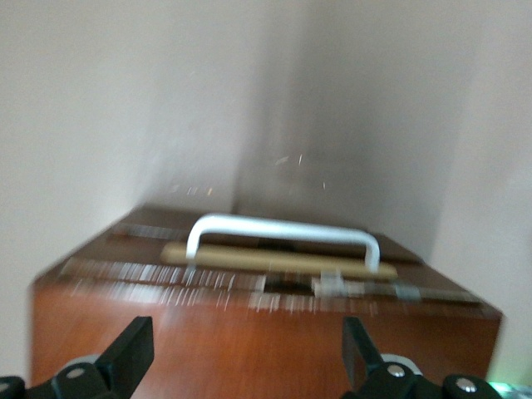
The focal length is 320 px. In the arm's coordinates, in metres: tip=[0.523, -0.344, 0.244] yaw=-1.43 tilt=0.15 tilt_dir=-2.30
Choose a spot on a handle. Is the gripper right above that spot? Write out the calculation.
Handle: pixel (222, 224)
Where the gripper would land: (240, 211)
Error right in the picture ≈ -0.016 m
Error up in the picture ≈ 0.024 m (as if seen from straight overhead; perspective puts the point's pixel below the landing spot)
Picture right, in the arm's axes = (cos(yaw), sin(yaw)) = (cos(-1.43), sin(-1.43)) = (0.140, -0.990)
Picture up, in the arm's axes = (-sin(yaw), cos(yaw)) = (0.990, 0.140)
Move = error right · picture right + error up · picture up = -0.016 · (0.140, -0.990) + 0.024 · (0.990, 0.140) = (0.022, 0.019) m
New position = tip + move = (0.523, -0.344) + (0.022, 0.019) = (0.545, -0.325) m
Length of the move = √(0.022² + 0.019²) = 0.029 m
Lined up (within 0.02 m)? 0.029 ≥ 0.02, so no
